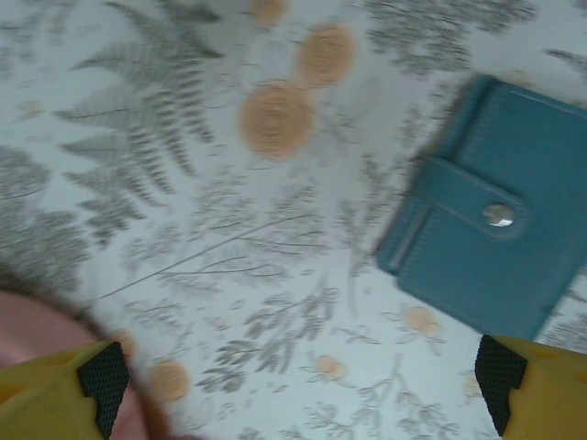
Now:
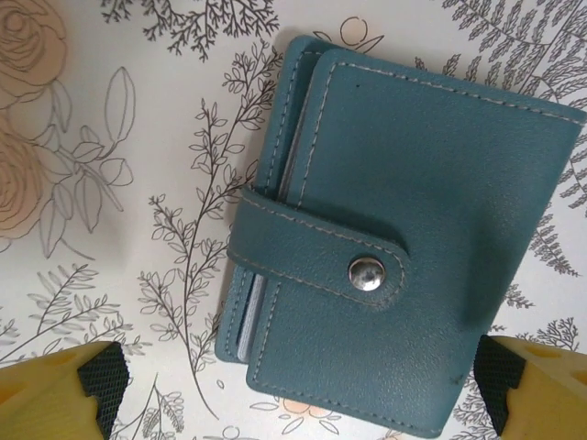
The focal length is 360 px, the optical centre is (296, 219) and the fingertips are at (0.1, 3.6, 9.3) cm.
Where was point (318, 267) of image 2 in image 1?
[468, 206]
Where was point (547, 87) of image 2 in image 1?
out of view
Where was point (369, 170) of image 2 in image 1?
[513, 154]
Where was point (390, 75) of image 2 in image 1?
[539, 102]
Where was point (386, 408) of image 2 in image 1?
[490, 319]
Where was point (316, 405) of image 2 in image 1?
[440, 309]
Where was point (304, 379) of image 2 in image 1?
[437, 287]
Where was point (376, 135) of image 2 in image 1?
[523, 134]
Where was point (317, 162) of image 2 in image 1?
[482, 144]
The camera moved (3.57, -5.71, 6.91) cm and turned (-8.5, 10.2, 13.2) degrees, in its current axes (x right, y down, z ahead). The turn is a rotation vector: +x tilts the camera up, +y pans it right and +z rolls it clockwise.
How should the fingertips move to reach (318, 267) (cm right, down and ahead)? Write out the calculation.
Match in image 1: (468, 206)
Lens distortion: small
With the camera's turn undone = (468, 206) rotated by (8.5, -10.2, -13.2) degrees = (385, 124)
Disparity in y = 124 - 267 = -143 px
Pixels from centre = 124 - 219 = -95 px
Depth = (focal length * move down - pixels from centre * move ahead) / disparity = (360 * (-5.71) - (-95) * 6.91) / (-143) = (-2055.6 - (-656.45)) / (-143) = -1399.15 / (-143) = 9.8 cm
Right of the camera = (x - centre x) * depth / focal length = (318 - 296) * 9.8 / 360 = 0.6 cm
Down from the camera = (y - centre y) * depth / focal length = (267 - 219) * 9.8 / 360 = 1.3 cm
From the fingertips = (right, down, depth) - fingertips = (0.6, 1.3, 9.8) - (0.1, 3.6, 9.3) = (0.5, -2.3, 0.5) cm
Between the fingers? no
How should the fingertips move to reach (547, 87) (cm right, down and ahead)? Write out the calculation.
Match in image 1: out of view, so can't triangulate
Depth: about 10.1 cm
Right of the camera: about 7.2 cm
Down from the camera: about -3.8 cm
From the fingertips = (right, down, depth) - fingertips = (7.2, -3.8, 10.1) - (0.1, 3.6, 9.3) = (7.1, -7.4, 0.8) cm
Between the fingers? no
